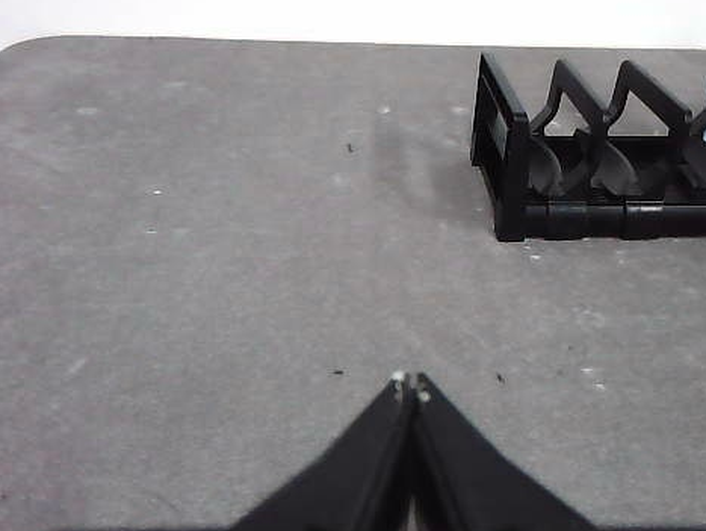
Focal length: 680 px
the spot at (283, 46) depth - 72.3 cm
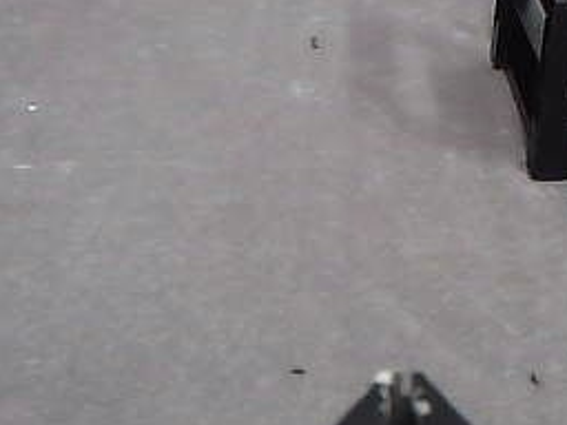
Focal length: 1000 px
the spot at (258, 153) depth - 42.0 cm
